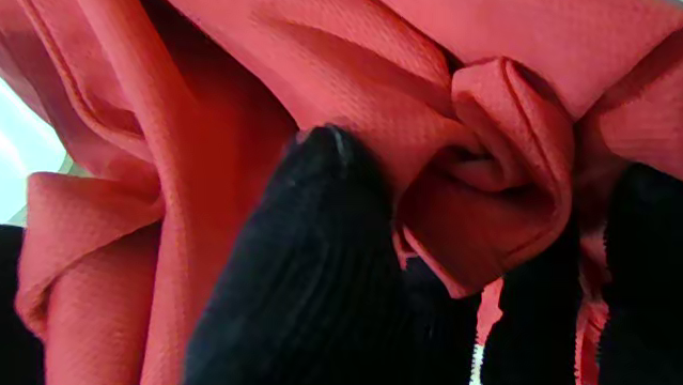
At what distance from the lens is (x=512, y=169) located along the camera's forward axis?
0.111 m

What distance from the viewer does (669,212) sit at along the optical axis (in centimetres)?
10.0

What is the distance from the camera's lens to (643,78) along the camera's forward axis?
96 mm

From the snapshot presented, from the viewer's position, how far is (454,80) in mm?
115

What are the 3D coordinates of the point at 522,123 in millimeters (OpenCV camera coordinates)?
(34, -13, 107)

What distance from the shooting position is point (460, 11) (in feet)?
0.371

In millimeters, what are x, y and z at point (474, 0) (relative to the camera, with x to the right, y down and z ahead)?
(26, -37, 110)

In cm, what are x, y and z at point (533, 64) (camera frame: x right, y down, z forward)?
(3.7, -2.5, 10.7)

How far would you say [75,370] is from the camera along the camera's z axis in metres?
0.175

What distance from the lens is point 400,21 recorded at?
0.125m

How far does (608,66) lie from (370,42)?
51mm

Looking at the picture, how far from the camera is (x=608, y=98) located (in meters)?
0.103

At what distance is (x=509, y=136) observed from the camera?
109mm

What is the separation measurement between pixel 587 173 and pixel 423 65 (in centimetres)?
4.1
